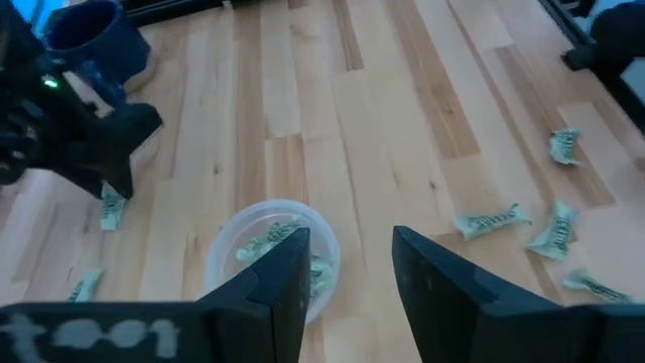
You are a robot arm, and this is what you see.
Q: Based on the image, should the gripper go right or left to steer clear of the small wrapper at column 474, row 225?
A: Left
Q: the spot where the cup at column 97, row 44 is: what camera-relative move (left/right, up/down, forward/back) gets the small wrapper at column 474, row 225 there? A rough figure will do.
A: Left 16 inches, up 8 inches, forward 4 inches
